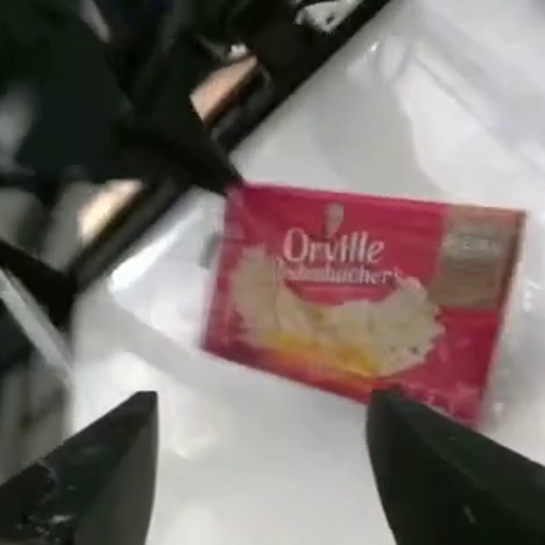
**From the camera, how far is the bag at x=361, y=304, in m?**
Roughly 0.28m.

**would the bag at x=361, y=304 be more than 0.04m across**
Yes

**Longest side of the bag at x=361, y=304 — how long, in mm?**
148mm.

